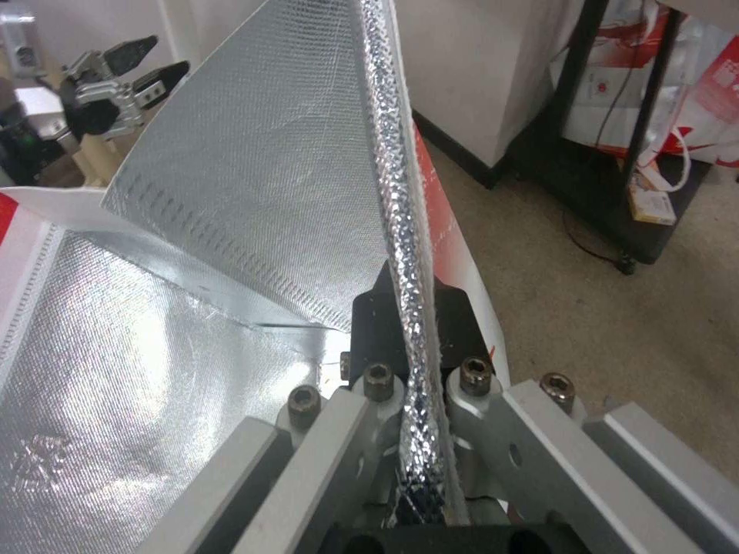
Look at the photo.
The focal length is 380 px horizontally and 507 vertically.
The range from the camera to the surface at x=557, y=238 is 97.0 cm.
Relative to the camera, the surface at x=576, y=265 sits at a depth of 93.3 cm.
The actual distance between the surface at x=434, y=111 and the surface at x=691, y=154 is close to 65.3 cm.
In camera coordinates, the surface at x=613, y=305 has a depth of 88.3 cm.
